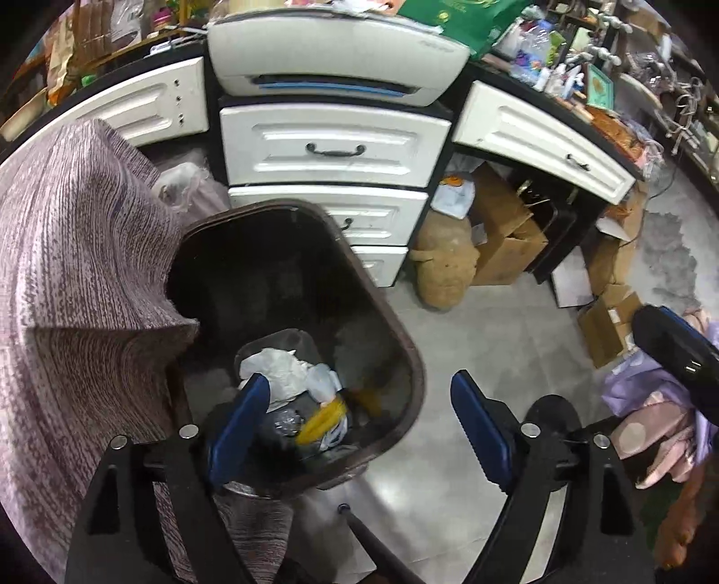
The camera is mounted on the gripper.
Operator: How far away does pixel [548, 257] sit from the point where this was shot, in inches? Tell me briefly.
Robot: The depth of pixel [548, 257] is 40.3in.
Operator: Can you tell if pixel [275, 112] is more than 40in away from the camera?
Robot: No
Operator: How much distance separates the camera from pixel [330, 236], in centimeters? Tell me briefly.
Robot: The estimated depth of pixel [330, 236] from the camera is 30.0cm.
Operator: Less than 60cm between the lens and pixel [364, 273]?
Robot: Yes
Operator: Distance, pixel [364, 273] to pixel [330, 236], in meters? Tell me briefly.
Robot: distance from pixel [364, 273] to pixel [330, 236] is roughly 0.066m
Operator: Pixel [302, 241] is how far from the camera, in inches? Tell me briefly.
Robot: Along the camera's viewing axis, pixel [302, 241] is 13.7in out.
